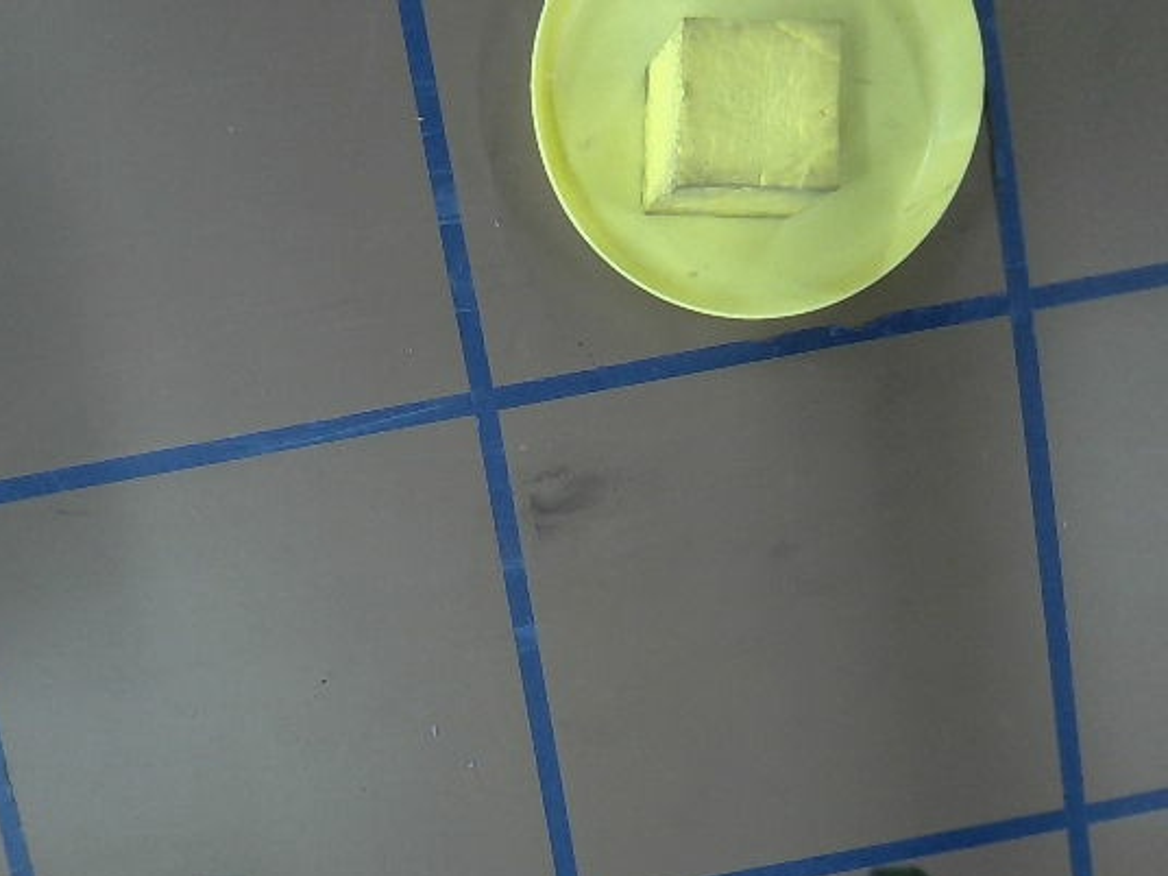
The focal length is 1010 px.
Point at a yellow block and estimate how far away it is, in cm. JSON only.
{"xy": [750, 112], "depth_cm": 37.1}
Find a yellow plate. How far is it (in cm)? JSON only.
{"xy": [604, 197], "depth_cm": 42.7}
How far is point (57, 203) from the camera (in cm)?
42.4
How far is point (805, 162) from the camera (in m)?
0.374
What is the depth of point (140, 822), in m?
0.459
